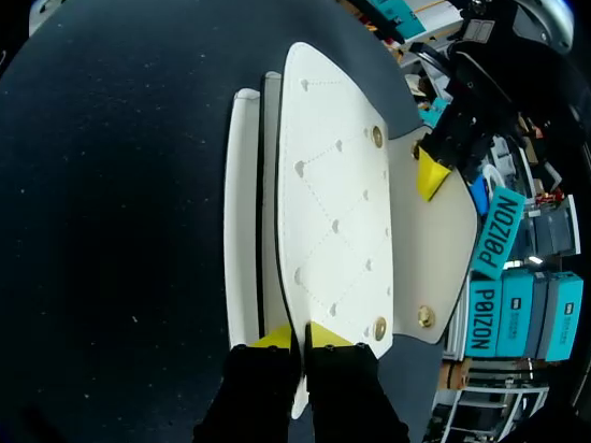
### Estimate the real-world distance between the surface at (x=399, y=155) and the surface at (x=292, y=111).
Roughly 13.5 cm.

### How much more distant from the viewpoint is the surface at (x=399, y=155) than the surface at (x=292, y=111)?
Roughly 9.2 cm.

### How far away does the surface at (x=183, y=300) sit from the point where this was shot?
Roughly 10.7 cm.

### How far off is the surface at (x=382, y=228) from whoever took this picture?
Roughly 16.7 cm.

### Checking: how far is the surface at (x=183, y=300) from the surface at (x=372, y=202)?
Roughly 13.8 cm.

